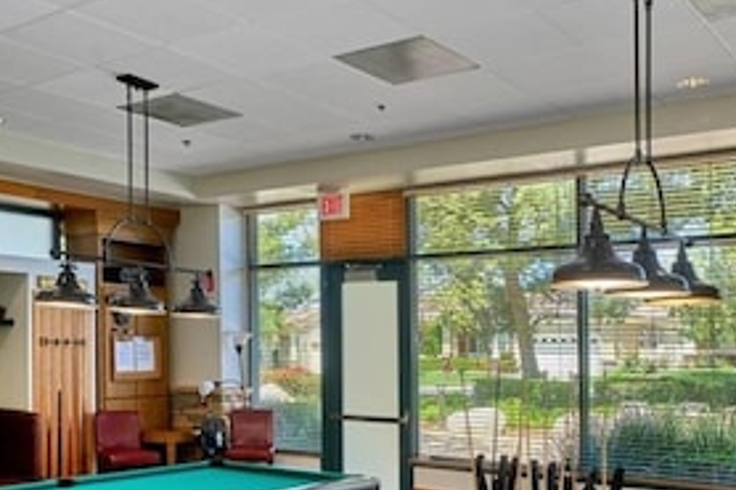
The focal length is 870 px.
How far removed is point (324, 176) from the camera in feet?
23.1

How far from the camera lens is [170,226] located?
27.5ft

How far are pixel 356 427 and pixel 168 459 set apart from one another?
1619 millimetres

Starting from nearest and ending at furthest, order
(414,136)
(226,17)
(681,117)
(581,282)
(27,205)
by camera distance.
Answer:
(581,282) < (226,17) < (681,117) < (414,136) < (27,205)

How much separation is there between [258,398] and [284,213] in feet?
5.67

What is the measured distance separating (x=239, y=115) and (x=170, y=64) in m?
0.99

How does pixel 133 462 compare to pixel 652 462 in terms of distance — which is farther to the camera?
pixel 133 462

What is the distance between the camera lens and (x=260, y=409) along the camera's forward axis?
24.8 ft

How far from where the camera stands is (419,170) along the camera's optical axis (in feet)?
21.6

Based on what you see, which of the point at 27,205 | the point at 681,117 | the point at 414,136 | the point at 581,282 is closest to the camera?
the point at 581,282

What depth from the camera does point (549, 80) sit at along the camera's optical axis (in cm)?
510

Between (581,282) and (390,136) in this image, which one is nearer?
(581,282)

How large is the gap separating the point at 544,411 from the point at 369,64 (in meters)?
2.93

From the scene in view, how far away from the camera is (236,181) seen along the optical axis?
763 cm

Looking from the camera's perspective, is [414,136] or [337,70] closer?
[337,70]

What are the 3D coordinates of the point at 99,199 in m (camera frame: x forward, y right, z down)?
(7.68, -2.25, -0.34)

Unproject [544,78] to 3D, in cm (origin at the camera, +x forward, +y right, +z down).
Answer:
(505, 101, -93)

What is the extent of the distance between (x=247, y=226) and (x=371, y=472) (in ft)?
8.63

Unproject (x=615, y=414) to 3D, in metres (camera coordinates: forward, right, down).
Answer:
(5.98, 1.76, 1.20)

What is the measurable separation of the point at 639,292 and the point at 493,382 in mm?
3477

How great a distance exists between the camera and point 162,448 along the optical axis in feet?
24.6

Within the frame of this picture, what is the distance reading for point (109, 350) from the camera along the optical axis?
7656 millimetres

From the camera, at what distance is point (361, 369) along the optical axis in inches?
291
